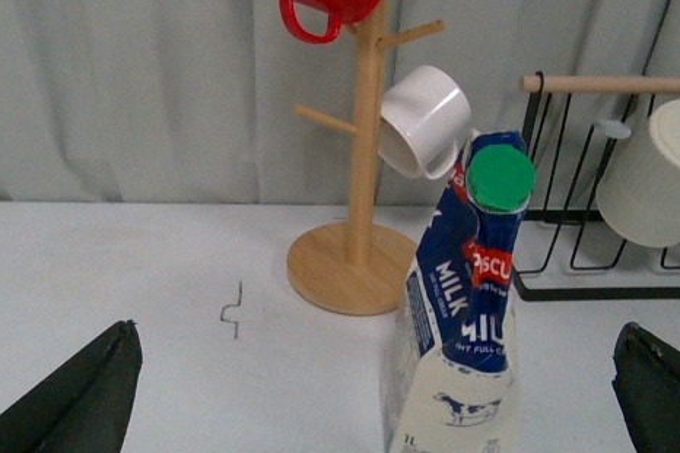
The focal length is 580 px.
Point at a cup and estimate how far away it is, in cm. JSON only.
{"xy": [425, 108], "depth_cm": 45.7}
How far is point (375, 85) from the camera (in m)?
0.430
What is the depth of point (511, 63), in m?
0.531
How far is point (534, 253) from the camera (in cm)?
55.4
